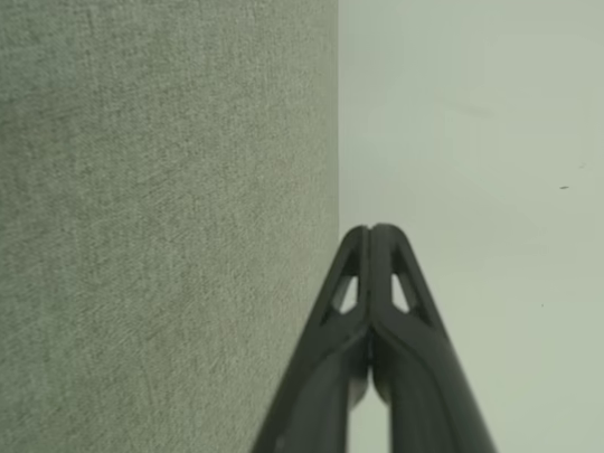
Prompt: Let me know the depth of point (466, 181). Reply in plain English.
Response: 0.320 meters, roughly.

Prompt: Compute the norm of the vector from point (569, 9) to point (384, 203). Reply in plain English.
Response: My estimate is 0.153 meters.

Prompt: How far does point (384, 203) lie from the point of view of this shot? Reply in plain English.
Response: Maybe 0.335 meters.

Prompt: please estimate depth for point (415, 11)
Reply in plain English.
Response: Somewhere near 0.299 meters.

Prompt: Quick sanity check: point (460, 19) more than 0.21 meters out from the camera? True or false?
Response: True.

